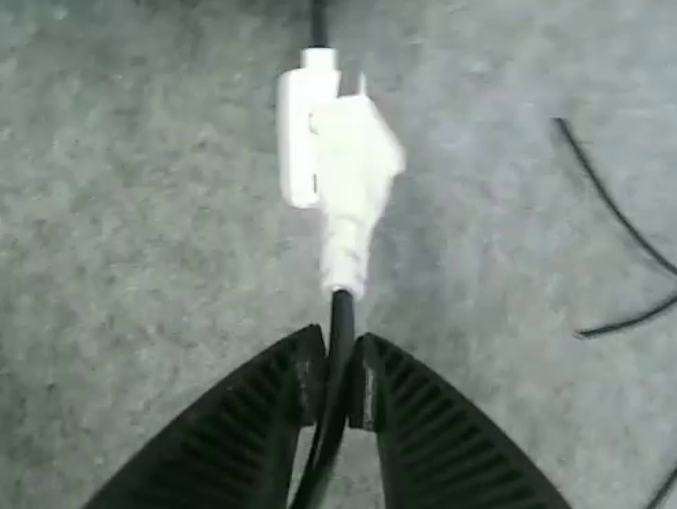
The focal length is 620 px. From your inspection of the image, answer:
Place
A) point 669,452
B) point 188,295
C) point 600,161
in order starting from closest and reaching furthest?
point 188,295 → point 600,161 → point 669,452

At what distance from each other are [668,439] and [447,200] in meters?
0.201

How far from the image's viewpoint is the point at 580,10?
0.258 meters

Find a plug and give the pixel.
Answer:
(357,180)

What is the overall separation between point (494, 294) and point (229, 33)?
157mm

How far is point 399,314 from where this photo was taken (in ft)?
0.880

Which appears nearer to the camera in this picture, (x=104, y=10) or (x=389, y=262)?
(x=104, y=10)

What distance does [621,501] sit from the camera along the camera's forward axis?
13.23 inches

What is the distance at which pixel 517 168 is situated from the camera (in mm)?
267

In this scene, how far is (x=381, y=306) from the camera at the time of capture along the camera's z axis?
0.265m

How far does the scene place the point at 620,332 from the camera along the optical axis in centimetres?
30.5

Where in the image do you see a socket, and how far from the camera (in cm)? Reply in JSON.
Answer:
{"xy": [299, 139], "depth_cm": 23.0}

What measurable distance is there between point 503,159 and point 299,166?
0.092 m

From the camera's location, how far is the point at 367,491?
286 mm

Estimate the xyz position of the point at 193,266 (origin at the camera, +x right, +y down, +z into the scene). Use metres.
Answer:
(-0.054, 0.005, 0.239)

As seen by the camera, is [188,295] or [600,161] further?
[600,161]

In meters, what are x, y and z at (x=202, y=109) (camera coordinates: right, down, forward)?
(-0.049, -0.052, 0.226)

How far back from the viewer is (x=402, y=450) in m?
0.099

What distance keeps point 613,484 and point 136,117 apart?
0.302 meters
